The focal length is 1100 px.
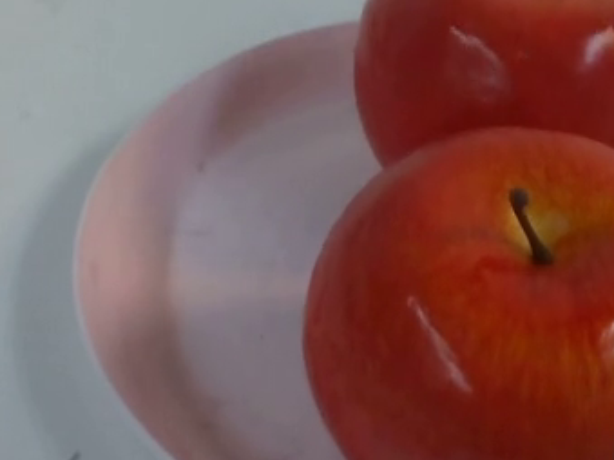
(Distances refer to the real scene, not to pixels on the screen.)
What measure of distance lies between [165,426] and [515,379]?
0.322ft

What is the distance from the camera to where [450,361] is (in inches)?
7.20

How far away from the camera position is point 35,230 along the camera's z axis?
29.4 cm

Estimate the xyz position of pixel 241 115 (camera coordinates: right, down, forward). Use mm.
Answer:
(-19, -33, 311)

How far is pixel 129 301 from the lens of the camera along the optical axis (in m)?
0.273

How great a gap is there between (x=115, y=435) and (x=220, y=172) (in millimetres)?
82

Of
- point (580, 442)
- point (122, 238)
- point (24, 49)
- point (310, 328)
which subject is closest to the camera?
point (580, 442)

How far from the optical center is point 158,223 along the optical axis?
285 millimetres

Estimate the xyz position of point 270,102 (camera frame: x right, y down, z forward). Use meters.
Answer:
(-0.010, -0.037, 0.316)

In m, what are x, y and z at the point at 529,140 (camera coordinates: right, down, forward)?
(0.042, -0.017, 0.208)

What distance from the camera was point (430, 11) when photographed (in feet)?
0.801

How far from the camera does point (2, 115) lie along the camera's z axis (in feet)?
1.075

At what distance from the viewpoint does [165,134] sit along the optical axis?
30.7 cm

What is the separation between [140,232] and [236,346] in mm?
44

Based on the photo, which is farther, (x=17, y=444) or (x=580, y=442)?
(x=17, y=444)

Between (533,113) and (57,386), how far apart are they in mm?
126

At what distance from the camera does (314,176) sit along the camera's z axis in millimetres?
308

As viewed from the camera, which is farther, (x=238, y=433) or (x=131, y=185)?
(x=131, y=185)

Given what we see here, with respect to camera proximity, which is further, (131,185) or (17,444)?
(131,185)

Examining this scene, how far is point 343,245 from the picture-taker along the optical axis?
8.05 inches

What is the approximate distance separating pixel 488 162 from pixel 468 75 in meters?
0.044

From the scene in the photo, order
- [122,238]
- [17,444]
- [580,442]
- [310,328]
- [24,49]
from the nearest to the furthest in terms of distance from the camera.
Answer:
[580,442]
[310,328]
[17,444]
[122,238]
[24,49]
